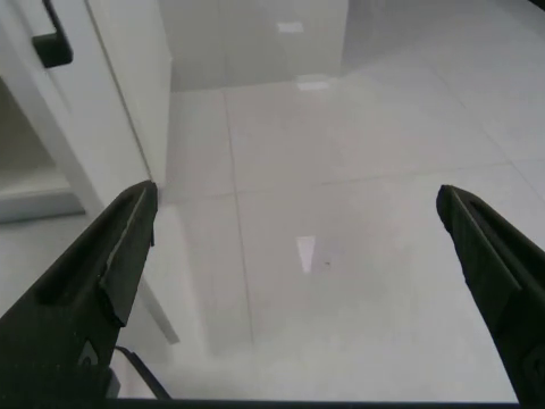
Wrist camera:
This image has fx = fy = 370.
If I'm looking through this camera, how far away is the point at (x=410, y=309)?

Approximately 74.2 cm.

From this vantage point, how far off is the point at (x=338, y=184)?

Somewhere near 95.3 cm.

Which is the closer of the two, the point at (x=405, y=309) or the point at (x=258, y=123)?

The point at (x=405, y=309) sits closer.

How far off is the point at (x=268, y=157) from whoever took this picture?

I'd estimate 101.9 cm.

